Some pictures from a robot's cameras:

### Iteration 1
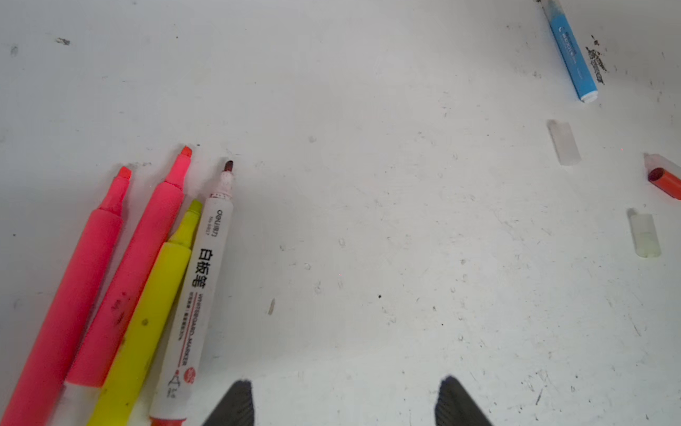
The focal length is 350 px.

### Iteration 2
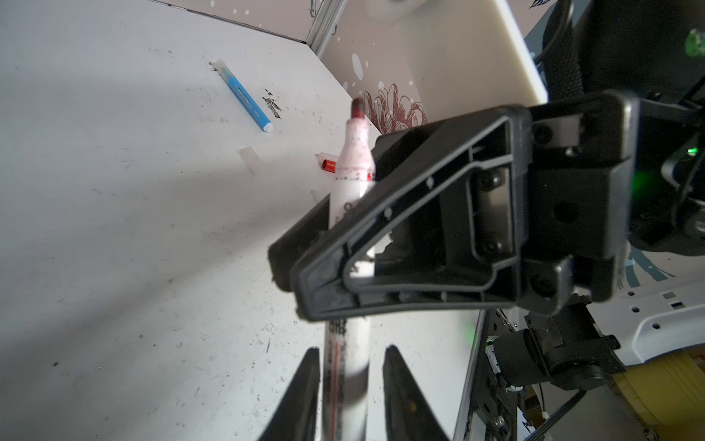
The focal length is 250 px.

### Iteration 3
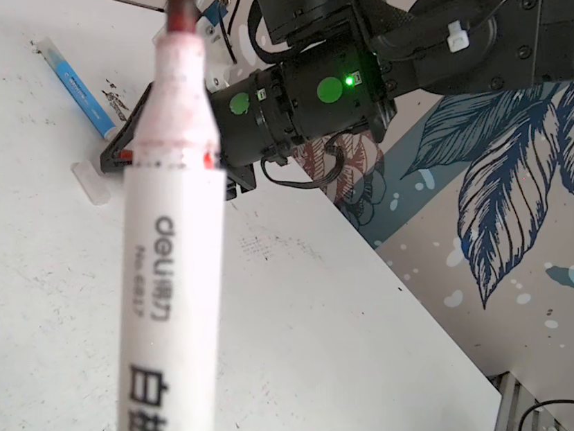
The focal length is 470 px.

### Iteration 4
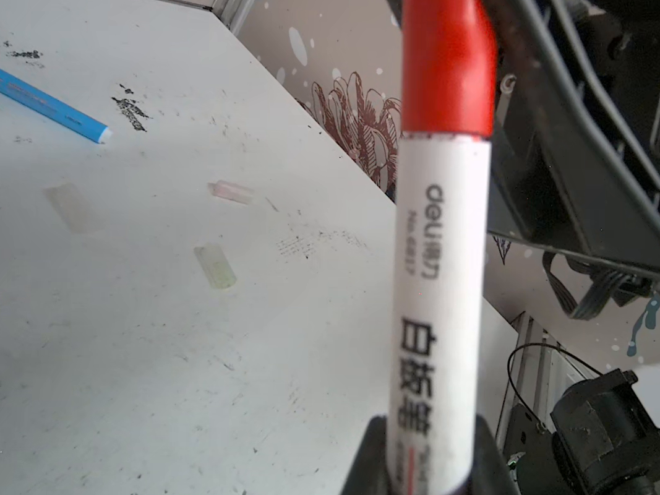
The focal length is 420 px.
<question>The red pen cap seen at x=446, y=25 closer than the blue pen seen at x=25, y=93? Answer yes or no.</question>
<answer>Yes</answer>
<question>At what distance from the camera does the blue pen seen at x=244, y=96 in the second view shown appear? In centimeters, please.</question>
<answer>37.4cm</answer>
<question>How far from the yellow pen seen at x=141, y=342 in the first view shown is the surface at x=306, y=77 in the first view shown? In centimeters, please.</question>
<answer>18.7cm</answer>
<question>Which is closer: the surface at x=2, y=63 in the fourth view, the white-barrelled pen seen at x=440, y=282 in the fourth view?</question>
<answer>The white-barrelled pen seen at x=440, y=282 in the fourth view</answer>
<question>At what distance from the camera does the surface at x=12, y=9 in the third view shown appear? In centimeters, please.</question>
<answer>46.3cm</answer>
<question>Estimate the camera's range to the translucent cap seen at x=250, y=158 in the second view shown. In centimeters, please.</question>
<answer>32.7cm</answer>
